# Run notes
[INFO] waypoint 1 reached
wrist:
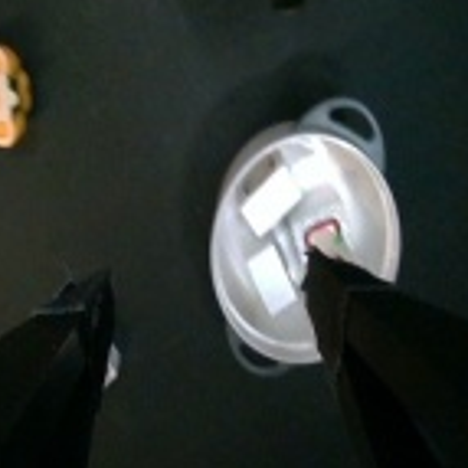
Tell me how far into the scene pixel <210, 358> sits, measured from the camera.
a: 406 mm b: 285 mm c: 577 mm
a
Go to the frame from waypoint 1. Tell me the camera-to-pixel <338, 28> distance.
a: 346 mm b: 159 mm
a
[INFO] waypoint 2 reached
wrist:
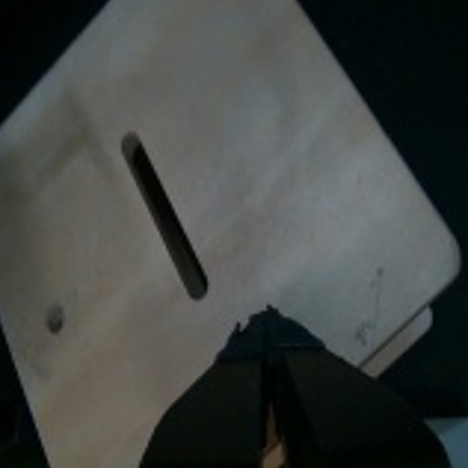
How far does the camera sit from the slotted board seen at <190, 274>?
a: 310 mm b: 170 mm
b
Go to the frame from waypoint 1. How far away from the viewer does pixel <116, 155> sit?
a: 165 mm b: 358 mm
b
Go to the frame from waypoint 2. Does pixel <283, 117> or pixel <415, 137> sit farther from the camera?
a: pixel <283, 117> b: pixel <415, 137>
b
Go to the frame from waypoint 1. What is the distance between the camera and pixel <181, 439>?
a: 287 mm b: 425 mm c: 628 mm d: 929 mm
b
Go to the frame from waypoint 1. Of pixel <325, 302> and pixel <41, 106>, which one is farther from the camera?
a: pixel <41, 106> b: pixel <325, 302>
a
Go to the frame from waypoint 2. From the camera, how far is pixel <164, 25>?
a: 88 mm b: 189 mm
b
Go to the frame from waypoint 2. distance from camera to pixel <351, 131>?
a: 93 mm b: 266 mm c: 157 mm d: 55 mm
c
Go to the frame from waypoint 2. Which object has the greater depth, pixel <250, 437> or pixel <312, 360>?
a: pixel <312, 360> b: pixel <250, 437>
a
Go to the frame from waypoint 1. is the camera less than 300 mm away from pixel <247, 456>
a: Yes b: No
b
